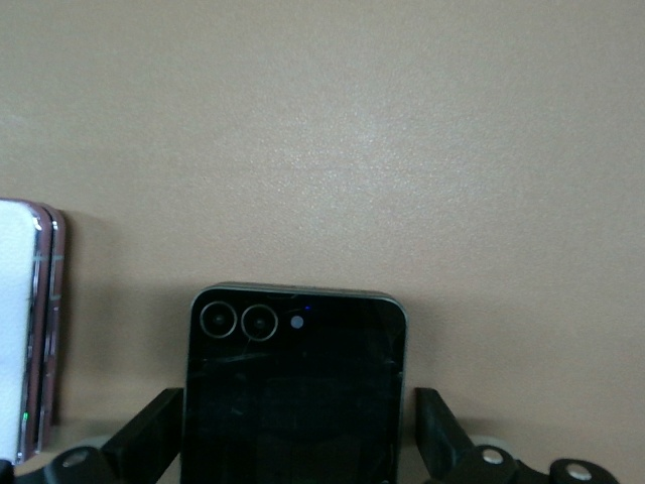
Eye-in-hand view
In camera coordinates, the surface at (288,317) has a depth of 4.7 inches.
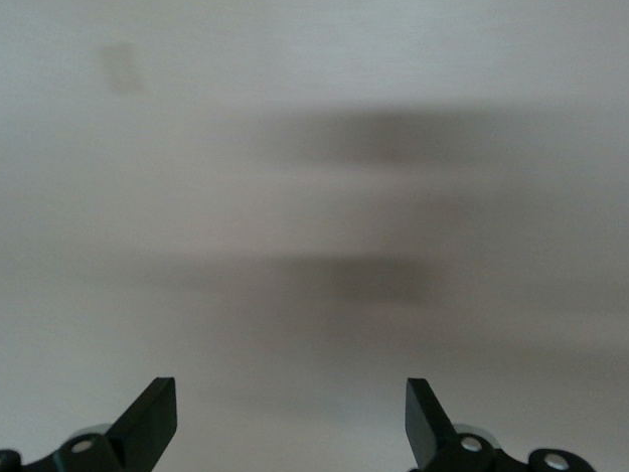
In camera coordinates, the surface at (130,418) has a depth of 4.7 inches.
